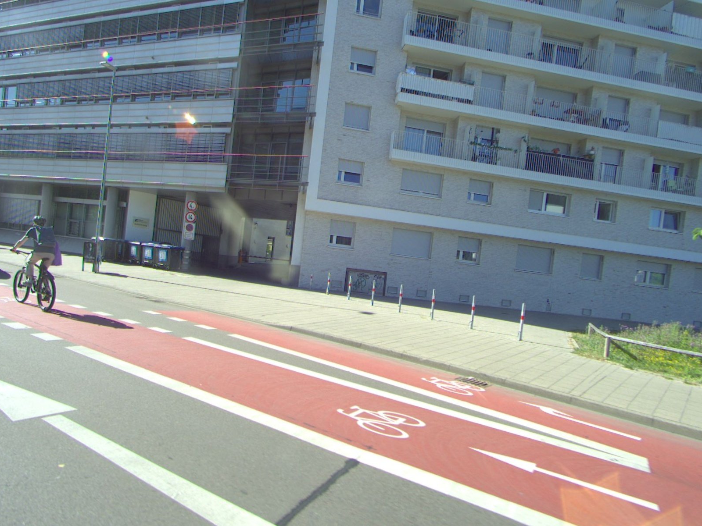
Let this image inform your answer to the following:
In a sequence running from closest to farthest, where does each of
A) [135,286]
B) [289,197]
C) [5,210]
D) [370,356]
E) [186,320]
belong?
[370,356] → [186,320] → [135,286] → [289,197] → [5,210]

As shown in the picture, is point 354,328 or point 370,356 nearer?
point 370,356

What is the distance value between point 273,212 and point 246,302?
16386 mm

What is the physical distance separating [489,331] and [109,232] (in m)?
22.9

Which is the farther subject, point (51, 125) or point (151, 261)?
point (51, 125)

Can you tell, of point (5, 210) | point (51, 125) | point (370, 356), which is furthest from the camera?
point (5, 210)

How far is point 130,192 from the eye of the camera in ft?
86.4

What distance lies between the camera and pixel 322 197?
865 inches

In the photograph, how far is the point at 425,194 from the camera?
2312 cm

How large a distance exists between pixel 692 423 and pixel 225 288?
15.1m

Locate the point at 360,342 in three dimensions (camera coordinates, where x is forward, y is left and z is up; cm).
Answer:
(923, -20, -163)

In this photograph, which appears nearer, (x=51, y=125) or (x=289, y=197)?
(x=289, y=197)

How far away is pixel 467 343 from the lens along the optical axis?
1043 centimetres

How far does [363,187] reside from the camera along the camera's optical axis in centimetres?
2233

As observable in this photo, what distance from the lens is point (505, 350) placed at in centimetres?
1000

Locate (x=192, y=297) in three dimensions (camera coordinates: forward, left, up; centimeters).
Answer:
(1425, 530, -110)

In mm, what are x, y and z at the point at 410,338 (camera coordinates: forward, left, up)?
(10386, -1413, -1732)

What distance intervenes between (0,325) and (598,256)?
27329mm

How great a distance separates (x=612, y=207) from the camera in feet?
82.7

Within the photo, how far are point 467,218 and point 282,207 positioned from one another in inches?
422

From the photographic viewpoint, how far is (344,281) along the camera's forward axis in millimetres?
22733

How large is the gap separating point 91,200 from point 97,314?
71.1ft

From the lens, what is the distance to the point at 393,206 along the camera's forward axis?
22647 millimetres
